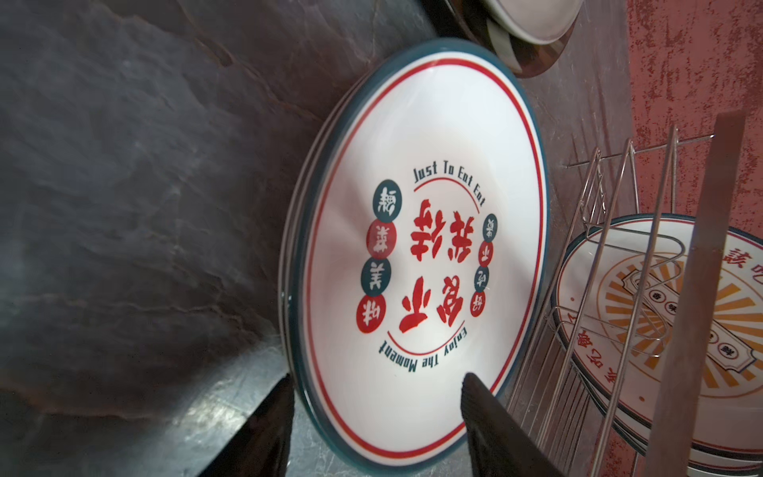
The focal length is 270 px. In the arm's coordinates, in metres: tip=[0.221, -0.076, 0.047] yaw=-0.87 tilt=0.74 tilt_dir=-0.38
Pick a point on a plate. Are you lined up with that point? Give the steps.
Plate: pixel (427, 177)
Where the gripper would land, going straight down: (340, 360)
Offset right in the image ≈ 0.055 m
Offset up in the image ≈ 0.071 m
Image right, in the arm's axes = (cos(yaw), sin(yaw)) = (cos(-0.87), sin(-0.87)) = (0.645, -0.764)
Image up, in the arm's axes = (-sin(yaw), cos(yaw)) = (0.764, 0.645)
Move = offset right * image right + offset up * image up = 0.055 * (0.645, -0.764) + 0.071 * (0.764, 0.645) = (0.090, 0.004) m
Goal = tip + move = (0.221, -0.076) + (0.090, 0.004) = (0.311, -0.072) m
Length of the move = sqrt(0.090^2 + 0.004^2) = 0.090 m
Lined up (within 0.02 m)? 0.090 >= 0.02, so no
